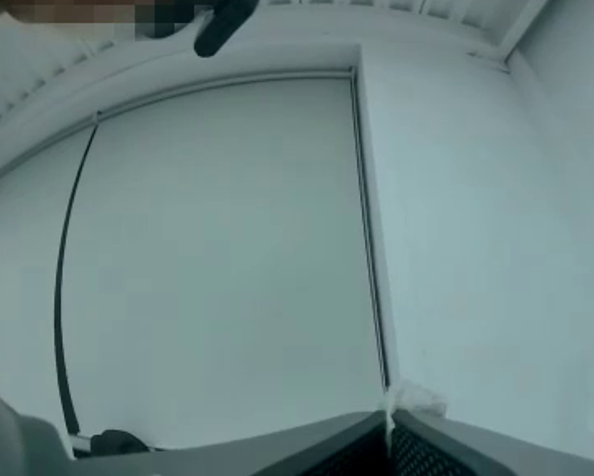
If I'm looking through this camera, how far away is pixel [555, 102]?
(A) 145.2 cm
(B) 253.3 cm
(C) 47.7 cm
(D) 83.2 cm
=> (D)
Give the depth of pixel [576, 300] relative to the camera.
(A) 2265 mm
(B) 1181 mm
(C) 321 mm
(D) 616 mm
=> (D)
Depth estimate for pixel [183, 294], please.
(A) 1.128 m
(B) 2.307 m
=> (A)
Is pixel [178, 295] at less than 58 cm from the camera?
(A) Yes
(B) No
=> (B)
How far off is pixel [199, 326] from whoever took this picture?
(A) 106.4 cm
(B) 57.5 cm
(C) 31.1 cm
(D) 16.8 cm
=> (A)
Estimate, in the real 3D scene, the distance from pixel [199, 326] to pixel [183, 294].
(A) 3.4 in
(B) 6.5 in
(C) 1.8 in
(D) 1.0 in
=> (B)
